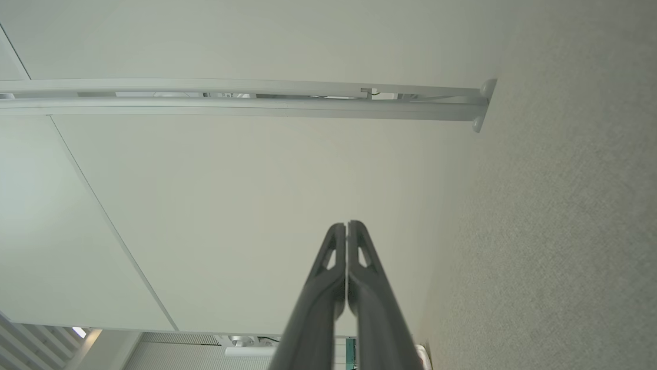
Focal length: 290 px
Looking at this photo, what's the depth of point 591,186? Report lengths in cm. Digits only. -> 16.3
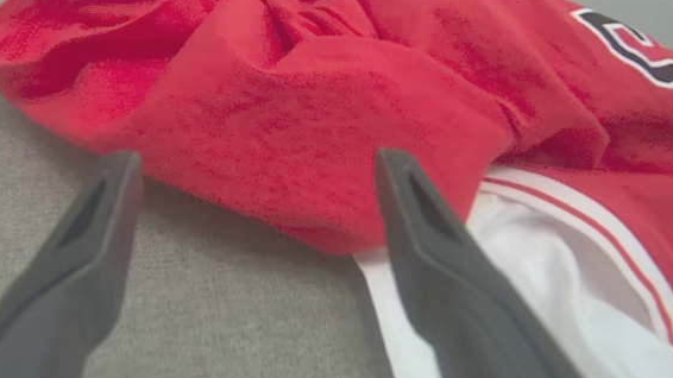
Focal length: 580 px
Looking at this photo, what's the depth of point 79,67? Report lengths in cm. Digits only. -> 18.6
